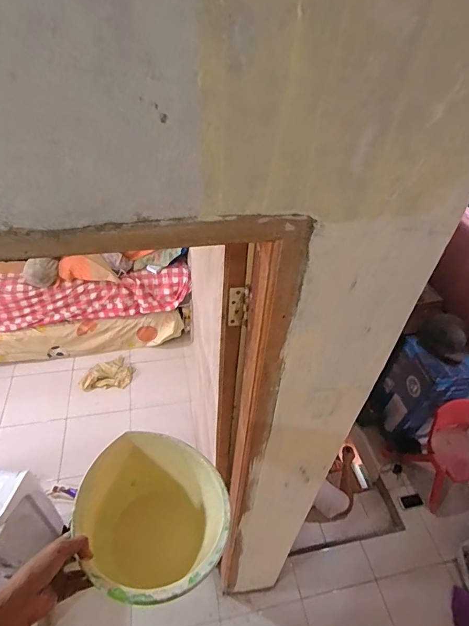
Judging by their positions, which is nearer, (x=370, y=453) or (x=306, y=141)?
(x=306, y=141)

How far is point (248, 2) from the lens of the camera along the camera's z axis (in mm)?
321

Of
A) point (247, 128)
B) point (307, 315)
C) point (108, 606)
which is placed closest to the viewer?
point (247, 128)

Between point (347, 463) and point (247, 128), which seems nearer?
point (247, 128)

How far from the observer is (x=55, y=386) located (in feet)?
8.145

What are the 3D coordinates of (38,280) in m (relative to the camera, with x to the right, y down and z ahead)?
(-1.183, -0.198, 2.302)

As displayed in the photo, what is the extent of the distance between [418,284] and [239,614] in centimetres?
183.9

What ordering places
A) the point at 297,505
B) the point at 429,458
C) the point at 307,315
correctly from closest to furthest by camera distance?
the point at 307,315, the point at 297,505, the point at 429,458

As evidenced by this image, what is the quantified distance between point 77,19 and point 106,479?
59.9 centimetres

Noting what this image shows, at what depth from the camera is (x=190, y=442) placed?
94.39 inches

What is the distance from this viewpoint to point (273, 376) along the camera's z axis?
0.706 meters

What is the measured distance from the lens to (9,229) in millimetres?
416

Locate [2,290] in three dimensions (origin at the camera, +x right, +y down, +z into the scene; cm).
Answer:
(-139.3, -13.7, 229.0)

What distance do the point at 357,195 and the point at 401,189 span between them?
2.33 inches

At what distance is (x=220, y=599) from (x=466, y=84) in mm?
2129

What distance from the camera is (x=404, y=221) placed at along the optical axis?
1.711ft

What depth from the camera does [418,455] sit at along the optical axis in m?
2.198

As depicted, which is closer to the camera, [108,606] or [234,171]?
[234,171]

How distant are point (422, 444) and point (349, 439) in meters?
0.452

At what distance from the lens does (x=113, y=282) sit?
2.432 metres

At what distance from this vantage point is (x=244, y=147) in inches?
16.12

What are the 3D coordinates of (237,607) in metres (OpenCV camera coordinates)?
(0.015, 1.352, 1.755)
